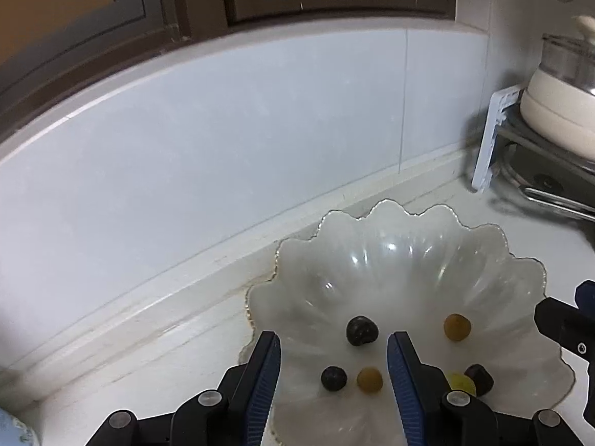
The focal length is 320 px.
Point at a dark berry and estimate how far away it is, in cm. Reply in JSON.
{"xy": [361, 331], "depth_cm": 27.7}
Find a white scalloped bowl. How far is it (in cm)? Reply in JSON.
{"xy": [398, 268], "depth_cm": 33.4}
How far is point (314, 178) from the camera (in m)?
0.341
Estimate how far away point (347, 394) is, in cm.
25.6
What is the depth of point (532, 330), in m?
0.250
